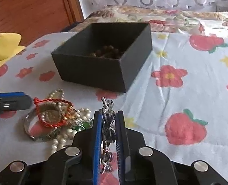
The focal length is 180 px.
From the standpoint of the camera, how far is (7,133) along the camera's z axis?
232 mm

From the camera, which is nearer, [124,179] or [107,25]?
[124,179]

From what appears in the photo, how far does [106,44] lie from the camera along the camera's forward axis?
0.354 metres

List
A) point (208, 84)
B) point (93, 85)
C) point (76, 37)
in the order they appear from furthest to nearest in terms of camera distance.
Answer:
point (76, 37), point (93, 85), point (208, 84)

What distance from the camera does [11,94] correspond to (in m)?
0.227

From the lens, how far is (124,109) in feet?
0.760

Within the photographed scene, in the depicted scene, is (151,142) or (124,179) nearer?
(124,179)

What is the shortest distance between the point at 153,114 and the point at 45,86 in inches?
7.84

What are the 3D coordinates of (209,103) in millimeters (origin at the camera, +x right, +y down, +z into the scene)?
(122, 18, 206)

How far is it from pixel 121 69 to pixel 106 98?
0.167ft

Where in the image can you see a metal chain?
(107,132)

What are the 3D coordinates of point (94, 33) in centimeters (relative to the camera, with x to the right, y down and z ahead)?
(-4.0, -12.0, 34.9)

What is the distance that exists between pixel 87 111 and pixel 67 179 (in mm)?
168

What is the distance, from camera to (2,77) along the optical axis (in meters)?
0.374

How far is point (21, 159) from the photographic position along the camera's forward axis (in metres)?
0.194

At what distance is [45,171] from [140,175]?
42 mm

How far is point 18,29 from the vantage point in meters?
0.908

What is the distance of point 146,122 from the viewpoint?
208 millimetres
